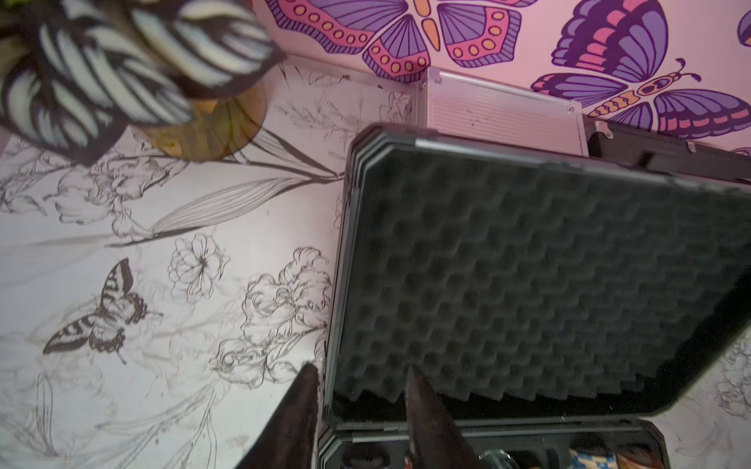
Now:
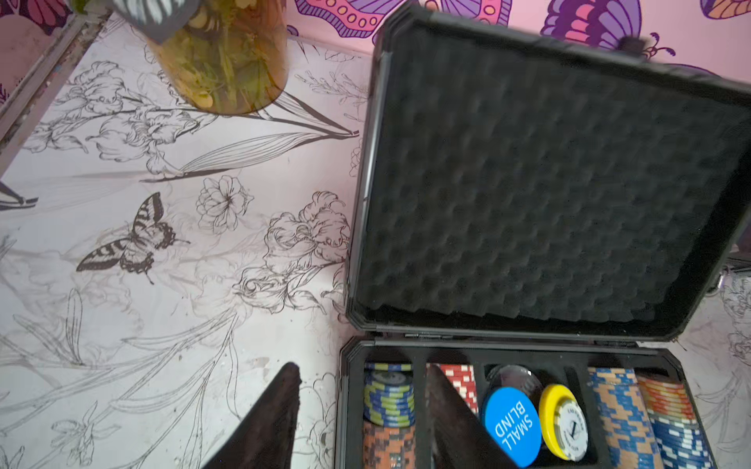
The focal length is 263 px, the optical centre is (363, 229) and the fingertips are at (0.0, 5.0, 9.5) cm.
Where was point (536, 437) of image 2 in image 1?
out of view
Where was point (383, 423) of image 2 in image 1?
out of view
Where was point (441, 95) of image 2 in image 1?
[426, 206]
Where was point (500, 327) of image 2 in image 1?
[483, 415]
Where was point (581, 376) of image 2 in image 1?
[562, 458]
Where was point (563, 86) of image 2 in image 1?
[571, 192]
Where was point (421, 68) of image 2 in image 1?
[403, 179]
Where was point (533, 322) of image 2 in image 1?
[518, 406]
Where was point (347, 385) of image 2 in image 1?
out of view
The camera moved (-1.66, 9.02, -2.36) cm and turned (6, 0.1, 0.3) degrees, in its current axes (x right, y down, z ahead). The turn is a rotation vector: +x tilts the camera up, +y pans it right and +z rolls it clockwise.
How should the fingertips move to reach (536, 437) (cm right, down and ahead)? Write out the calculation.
Match in image 1: out of view, so can't triangulate
Depth by eye: about 20.6 cm
Right of the camera: about 13.6 cm
Down from the camera: about 15.3 cm
Offset = (right, down, depth) - fingertips = (13.6, 15.3, 20.6) - (0.0, 5.0, 9.5) = (13.6, 10.3, 11.1) cm
If I closed now, would that point be between the fingertips? no
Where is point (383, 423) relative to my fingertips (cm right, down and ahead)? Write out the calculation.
Match in image 1: out of view, so can't triangulate
Depth by eye: about 18.2 cm
Right of the camera: about 1.4 cm
Down from the camera: about 12.6 cm
Offset = (right, down, depth) - fingertips = (1.4, 12.6, 18.2) - (0.0, 5.0, 9.5) = (1.4, 7.6, 8.7) cm
If I closed now, would that point be between the fingertips? no
